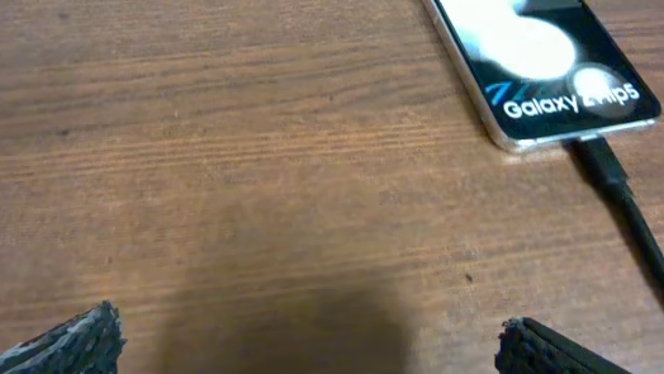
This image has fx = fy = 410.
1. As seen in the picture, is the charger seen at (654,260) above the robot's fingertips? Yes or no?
Yes
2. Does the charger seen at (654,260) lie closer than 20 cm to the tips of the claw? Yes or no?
Yes
